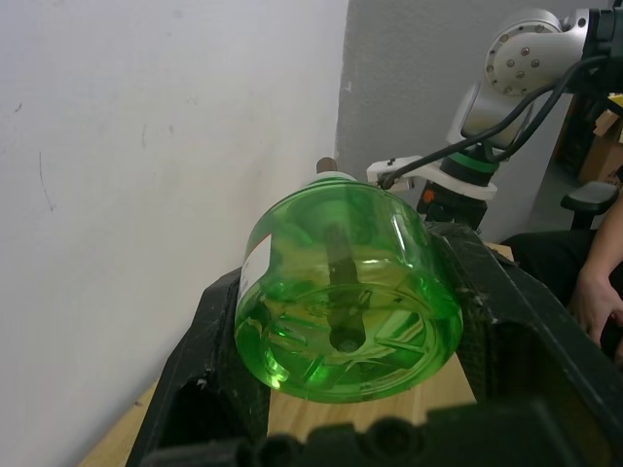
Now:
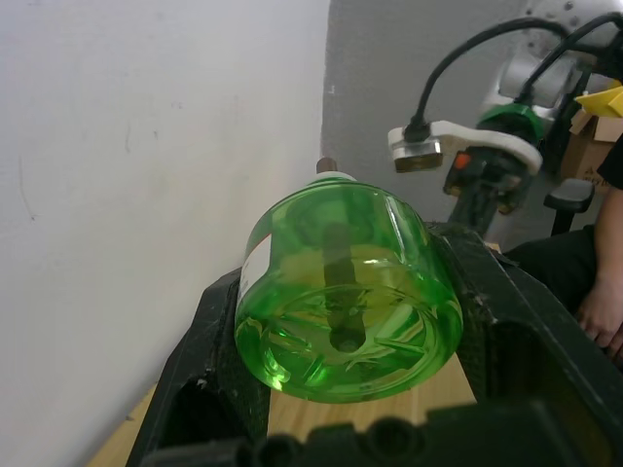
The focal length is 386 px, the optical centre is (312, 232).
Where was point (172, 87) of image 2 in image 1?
[188, 83]
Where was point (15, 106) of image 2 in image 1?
[36, 102]
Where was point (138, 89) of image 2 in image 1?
[155, 85]
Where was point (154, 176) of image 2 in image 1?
[168, 171]
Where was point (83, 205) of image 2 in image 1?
[99, 198]
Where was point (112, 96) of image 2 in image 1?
[129, 93]
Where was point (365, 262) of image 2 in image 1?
moved
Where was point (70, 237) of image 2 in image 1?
[86, 229]
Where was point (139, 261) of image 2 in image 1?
[152, 253]
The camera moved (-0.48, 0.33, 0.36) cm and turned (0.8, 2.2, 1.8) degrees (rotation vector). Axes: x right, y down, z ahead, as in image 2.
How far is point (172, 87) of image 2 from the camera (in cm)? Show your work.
Match in image 1: (188, 83)
Lens distortion: small
Corrected for the turn = (188, 83) rotated by (-0.8, -2.2, -1.8) degrees = (168, 91)
Parallax in x = 168 - 172 = -4 px, too small to triangulate
Depth by eye ≈ 33.6 cm
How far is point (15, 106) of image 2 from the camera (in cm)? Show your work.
Match in image 1: (36, 102)
Lens distortion: small
Corrected for the turn = (36, 102) rotated by (-0.8, -2.2, -1.8) degrees = (10, 113)
Parallax in y = 113 - 106 = 7 px, too small to triangulate
Depth by eye ≈ 21.6 cm
